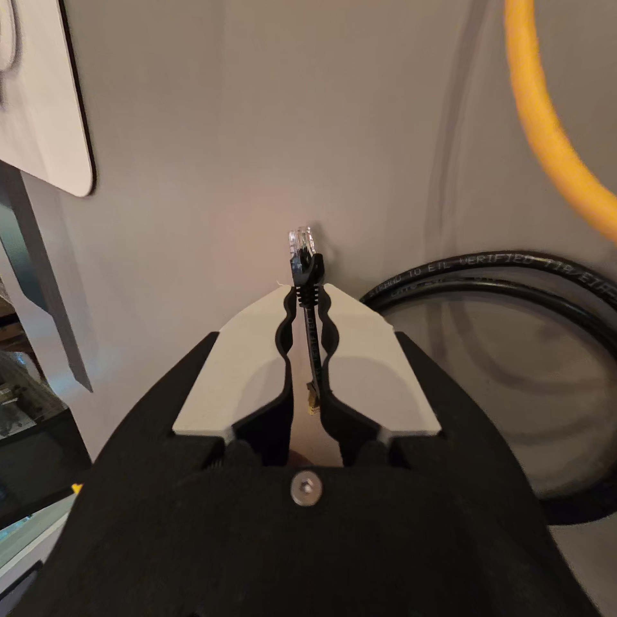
1. I'm trying to figure out if the spot at pixel (88,2) or the spot at pixel (271,21) is closer to the camera. Which?
1) the spot at pixel (271,21)
2) the spot at pixel (88,2)
1
2. What's nearer the camera in this picture, the spot at pixel (12,58) or the spot at pixel (216,368)?
1) the spot at pixel (216,368)
2) the spot at pixel (12,58)
1
3. How far is the spot at pixel (49,397) from me, looking through this camera?
1) 3.528 metres
2) 5.369 metres
1
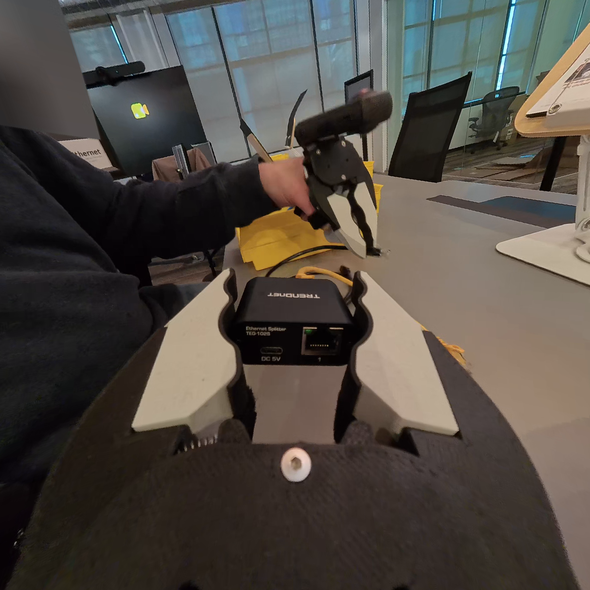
4. I'm trying to figure out if the spot at pixel (573,417) or the spot at pixel (141,80) is closer to the camera. Which?
1) the spot at pixel (573,417)
2) the spot at pixel (141,80)
1
5. What's nearer the camera in this picture, the spot at pixel (454,192) or the spot at pixel (442,392)?
1) the spot at pixel (454,192)
2) the spot at pixel (442,392)
2
6. How far is the spot at pixel (184,22) from me, looking through this camera?
1) 2.446 metres
2) 5.658 metres
3) 1.608 metres
4) 3.720 metres
4
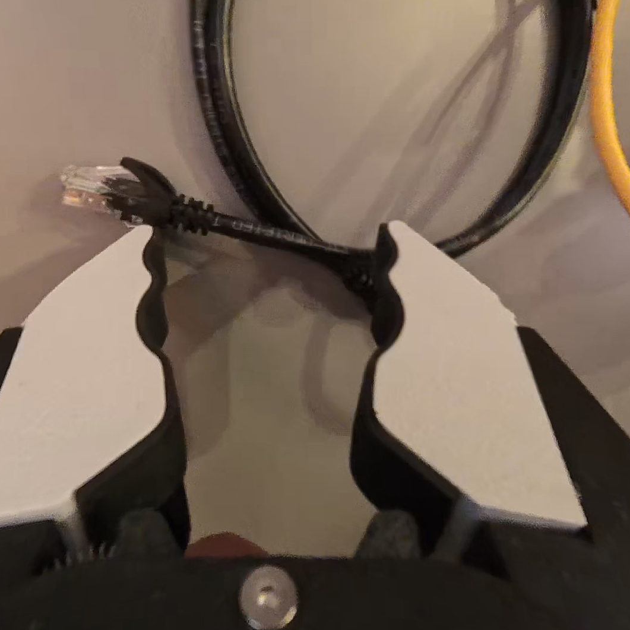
7. I'm trying to figure out if the spot at pixel (353,465) or the spot at pixel (542,101) is closer to the camera. Which?
1) the spot at pixel (353,465)
2) the spot at pixel (542,101)
1
8. What's nearer the camera in this picture, the spot at pixel (168,416) or the spot at pixel (319,469)?
1) the spot at pixel (319,469)
2) the spot at pixel (168,416)
2
9. How far is the spot at pixel (537,68) from me, looking through this camera?
1) 0.175 metres
2) 0.363 metres
3) 0.754 metres
4) 1.562 metres
1
